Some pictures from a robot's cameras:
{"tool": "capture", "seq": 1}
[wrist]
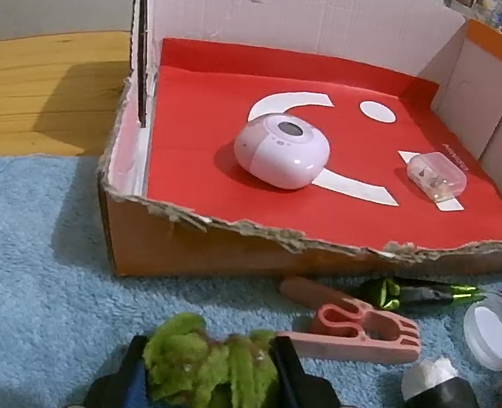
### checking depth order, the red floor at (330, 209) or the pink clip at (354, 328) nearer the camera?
the pink clip

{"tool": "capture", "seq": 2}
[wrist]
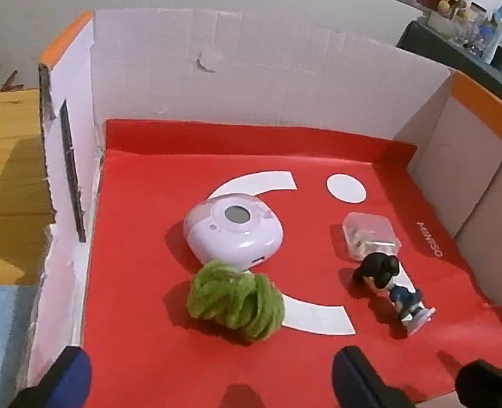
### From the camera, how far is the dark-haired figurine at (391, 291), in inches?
7.5 inches

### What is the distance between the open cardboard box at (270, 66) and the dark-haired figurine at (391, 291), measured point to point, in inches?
6.5 inches

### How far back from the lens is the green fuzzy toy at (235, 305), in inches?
6.0 inches

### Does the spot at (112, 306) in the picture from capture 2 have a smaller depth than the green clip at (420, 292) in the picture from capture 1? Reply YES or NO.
NO

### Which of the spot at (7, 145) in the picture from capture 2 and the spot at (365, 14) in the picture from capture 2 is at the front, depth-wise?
the spot at (7, 145) in the picture from capture 2

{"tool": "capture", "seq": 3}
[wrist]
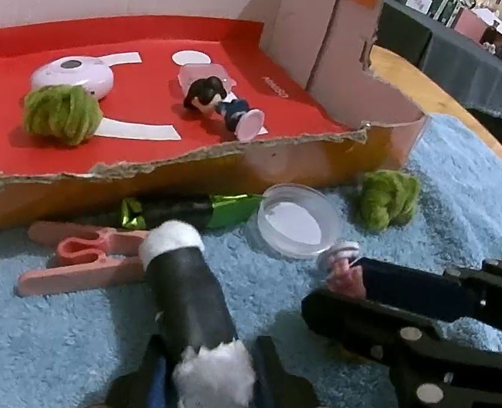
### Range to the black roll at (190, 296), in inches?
4.2 inches

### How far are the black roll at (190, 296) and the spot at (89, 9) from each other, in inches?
10.6 inches

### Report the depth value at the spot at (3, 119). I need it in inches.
7.2 inches

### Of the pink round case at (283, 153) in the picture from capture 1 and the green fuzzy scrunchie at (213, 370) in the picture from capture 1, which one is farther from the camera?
the pink round case

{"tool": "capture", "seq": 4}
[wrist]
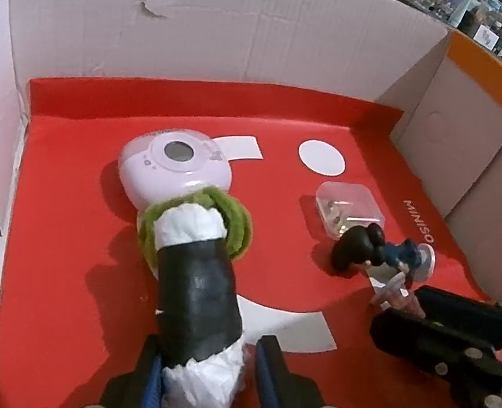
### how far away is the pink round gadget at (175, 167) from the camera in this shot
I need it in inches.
6.2 inches

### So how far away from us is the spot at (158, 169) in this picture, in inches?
6.1 inches

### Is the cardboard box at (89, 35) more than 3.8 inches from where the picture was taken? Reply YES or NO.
YES

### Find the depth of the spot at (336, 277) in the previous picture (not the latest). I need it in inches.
6.0 inches

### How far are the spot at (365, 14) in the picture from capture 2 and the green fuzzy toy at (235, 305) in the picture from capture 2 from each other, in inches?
51.4 inches

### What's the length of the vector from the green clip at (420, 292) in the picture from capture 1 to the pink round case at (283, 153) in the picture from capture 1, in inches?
3.5 inches

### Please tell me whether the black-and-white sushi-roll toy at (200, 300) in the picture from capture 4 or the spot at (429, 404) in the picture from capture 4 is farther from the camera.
the spot at (429, 404) in the picture from capture 4

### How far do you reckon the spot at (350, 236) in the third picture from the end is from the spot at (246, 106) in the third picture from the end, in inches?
4.6 inches

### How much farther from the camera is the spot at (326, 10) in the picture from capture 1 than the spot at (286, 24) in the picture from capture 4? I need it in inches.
2.7 inches

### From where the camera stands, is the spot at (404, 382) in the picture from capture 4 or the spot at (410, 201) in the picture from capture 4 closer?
the spot at (404, 382) in the picture from capture 4

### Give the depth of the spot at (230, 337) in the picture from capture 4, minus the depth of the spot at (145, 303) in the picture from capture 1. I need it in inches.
-1.1 inches

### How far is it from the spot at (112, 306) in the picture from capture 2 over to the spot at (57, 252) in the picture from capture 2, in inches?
1.7 inches

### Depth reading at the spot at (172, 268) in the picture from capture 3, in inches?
4.4 inches

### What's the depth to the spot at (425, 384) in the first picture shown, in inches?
4.3 inches

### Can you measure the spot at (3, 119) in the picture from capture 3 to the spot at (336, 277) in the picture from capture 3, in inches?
8.1 inches

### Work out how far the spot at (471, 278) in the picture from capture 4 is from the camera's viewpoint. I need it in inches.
7.8 inches

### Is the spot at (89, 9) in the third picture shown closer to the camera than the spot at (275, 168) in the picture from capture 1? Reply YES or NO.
NO

